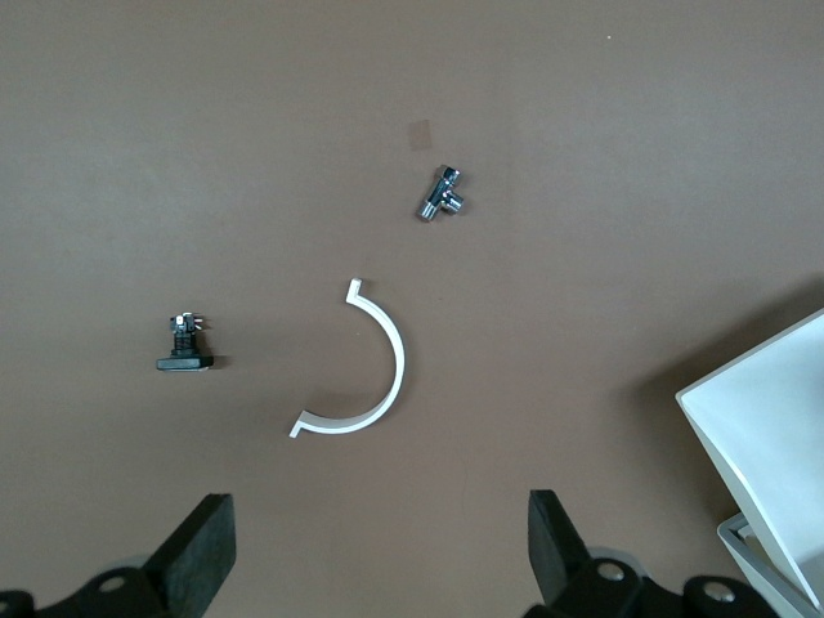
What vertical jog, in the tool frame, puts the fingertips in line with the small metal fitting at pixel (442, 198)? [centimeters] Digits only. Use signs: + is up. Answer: +15.1
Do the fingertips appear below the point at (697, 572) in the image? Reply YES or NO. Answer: NO.
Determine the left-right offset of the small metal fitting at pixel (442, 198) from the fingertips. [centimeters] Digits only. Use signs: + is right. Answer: +3.7
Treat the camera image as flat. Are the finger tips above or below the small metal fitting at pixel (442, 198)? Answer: Below.
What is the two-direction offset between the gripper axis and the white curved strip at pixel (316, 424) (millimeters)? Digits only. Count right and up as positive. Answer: -103, -96
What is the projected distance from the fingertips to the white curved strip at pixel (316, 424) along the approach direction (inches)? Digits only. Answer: 15.4
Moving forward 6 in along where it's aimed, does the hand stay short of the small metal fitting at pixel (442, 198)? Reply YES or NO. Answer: YES.
